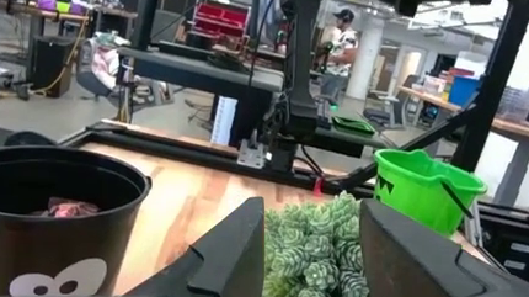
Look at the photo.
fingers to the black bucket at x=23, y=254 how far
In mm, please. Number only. 239
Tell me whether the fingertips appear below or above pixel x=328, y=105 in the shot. below
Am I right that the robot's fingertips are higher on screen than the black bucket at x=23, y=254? yes
